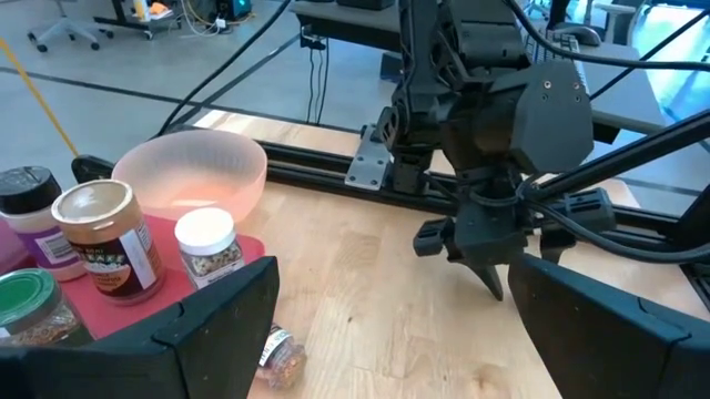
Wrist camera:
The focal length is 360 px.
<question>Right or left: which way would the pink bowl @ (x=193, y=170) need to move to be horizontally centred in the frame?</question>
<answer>Right.</answer>
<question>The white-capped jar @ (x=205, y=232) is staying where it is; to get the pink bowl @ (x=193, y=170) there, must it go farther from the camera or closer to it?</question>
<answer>Closer.</answer>
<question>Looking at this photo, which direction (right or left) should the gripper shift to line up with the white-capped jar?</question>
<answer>Left.</answer>
